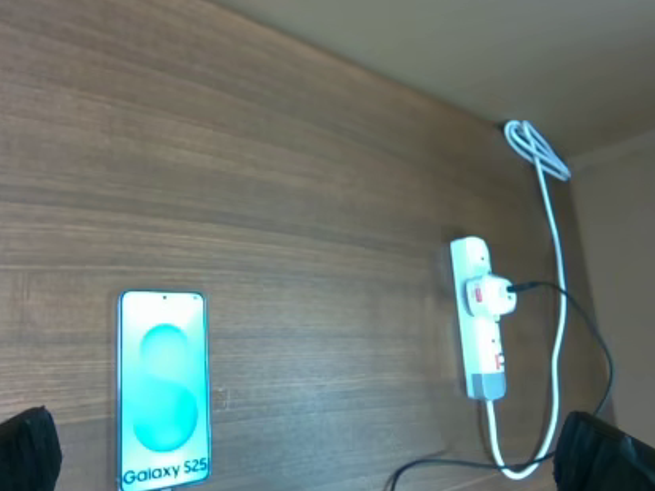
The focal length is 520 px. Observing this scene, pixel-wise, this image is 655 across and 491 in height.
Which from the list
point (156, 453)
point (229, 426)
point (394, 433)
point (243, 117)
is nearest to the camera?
point (156, 453)

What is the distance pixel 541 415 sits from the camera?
0.725 meters

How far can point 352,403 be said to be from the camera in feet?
1.662

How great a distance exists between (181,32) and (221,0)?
2.53 inches

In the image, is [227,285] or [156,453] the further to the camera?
[227,285]

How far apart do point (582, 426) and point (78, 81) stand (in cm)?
42.4

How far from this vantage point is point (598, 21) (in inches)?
23.73

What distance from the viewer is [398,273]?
23.45 inches

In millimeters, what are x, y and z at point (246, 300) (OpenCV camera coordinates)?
(-72, 48, 453)

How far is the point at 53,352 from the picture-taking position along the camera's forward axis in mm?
343

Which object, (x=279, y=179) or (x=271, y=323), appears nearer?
(x=271, y=323)

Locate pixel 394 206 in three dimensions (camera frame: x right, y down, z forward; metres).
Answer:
(0.079, -0.046, 0.617)

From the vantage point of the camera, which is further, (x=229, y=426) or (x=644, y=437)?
(x=644, y=437)

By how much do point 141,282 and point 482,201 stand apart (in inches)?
20.59

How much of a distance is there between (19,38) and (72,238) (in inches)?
6.13

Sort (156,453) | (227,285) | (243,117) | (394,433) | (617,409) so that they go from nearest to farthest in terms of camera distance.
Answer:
1. (156,453)
2. (227,285)
3. (243,117)
4. (394,433)
5. (617,409)

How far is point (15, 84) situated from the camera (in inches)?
14.44

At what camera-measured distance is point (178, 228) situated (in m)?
0.426

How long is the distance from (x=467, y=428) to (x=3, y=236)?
1.714ft

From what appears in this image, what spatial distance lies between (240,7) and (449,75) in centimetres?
29.7

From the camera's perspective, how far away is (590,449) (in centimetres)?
8.5

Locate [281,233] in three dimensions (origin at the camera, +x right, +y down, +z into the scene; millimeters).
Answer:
(-45, -11, 496)

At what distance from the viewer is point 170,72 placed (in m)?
0.457
